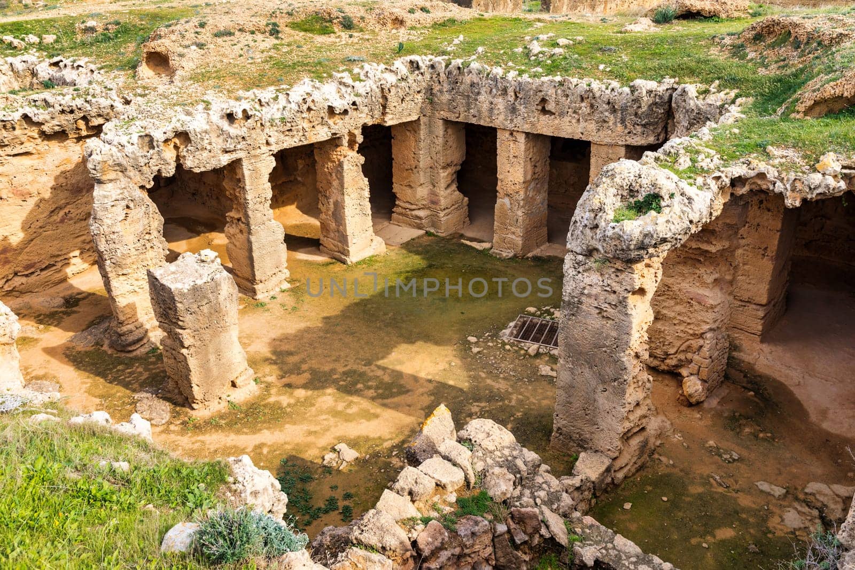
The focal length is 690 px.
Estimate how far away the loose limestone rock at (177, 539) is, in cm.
509.8
